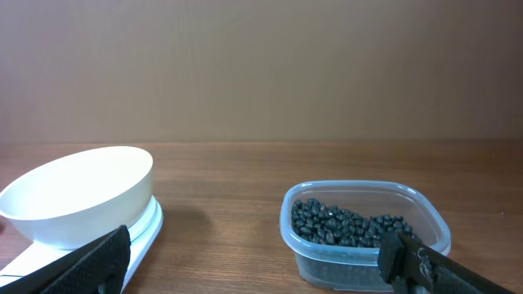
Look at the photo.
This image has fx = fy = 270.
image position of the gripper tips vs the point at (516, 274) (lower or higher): Higher.
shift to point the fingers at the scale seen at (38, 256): 266mm left and 181mm down.
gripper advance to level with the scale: 159mm.
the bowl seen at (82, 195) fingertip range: 369mm.
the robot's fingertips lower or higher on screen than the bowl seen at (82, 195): Lower.
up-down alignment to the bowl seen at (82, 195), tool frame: 144mm down.
